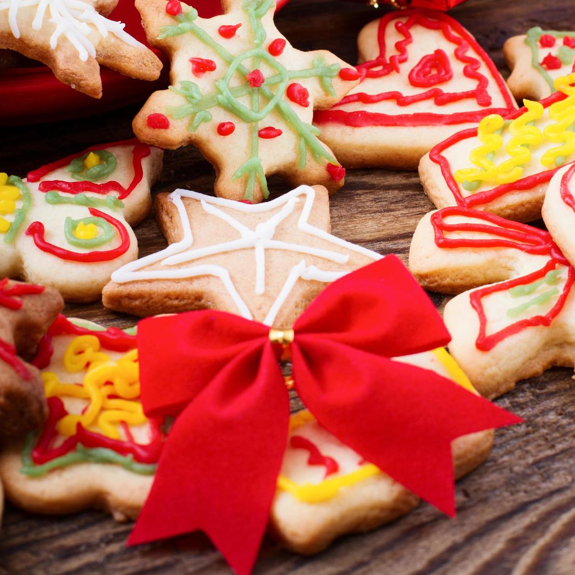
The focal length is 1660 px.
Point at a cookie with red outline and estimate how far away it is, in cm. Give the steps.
Location: (411, 90)
Endpoints: (329, 145), (478, 44)
Span in pixels = √((478 − 329)² + (145 − 44)²) = 180 px
True span ≈ 4.6 cm
Distance = focal length × true span ÷ span in pixels = 1660 × 4.6 ÷ 180 = 42.4 cm
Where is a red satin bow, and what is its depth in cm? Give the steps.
Location: (324, 380)
Endpoints: (164, 450), (448, 339)
Span in pixels = √((448 − 164)² + (450 − 339)²) = 305 px
True span ≈ 6.1 cm
Distance = focal length × true span ÷ span in pixels = 1660 × 6.1 ÷ 305 = 33.2 cm
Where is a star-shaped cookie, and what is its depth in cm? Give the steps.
Location: (237, 258)
Endpoints: (113, 274), (376, 253)
Span in pixels = √((376 − 113)² + (274 − 253)²) = 264 px
True span ≈ 5.9 cm
Distance = focal length × true span ÷ span in pixels = 1660 × 5.9 ÷ 264 = 37.1 cm
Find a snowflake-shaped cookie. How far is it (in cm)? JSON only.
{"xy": [241, 91], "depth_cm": 39.6}
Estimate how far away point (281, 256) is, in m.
0.369
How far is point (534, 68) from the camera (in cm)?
42.6
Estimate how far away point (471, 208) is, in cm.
38.4
